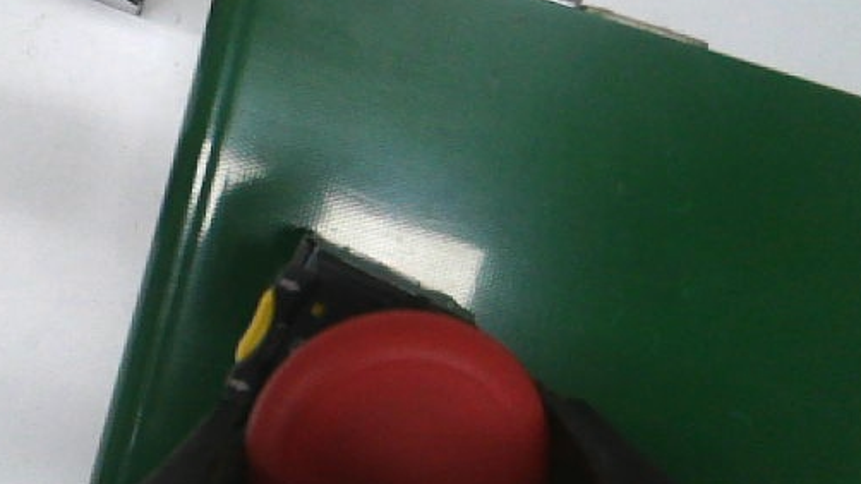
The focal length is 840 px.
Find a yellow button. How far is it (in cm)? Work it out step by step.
Location: (261, 323)
Opposite edges: (242, 361), (274, 295)
Size in pixels = sqrt((274 - 242)**2 + (361 - 295)**2) = 73 px
Physical size ~ 1.2 cm
Distance from the camera = focal length * physical size / size in pixels = 840 * 1.2 / 73 = 13.8 cm
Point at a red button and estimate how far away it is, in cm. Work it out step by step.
Location: (398, 435)
Opposite edges: (249, 462), (546, 462)
Size in pixels = 546 - 249 = 297 px
Physical size ~ 3.9 cm
Distance from the camera = focal length * physical size / size in pixels = 840 * 3.9 / 297 = 11.0 cm
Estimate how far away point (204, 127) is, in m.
0.183
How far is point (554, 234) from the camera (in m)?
0.194
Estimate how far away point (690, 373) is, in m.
0.201
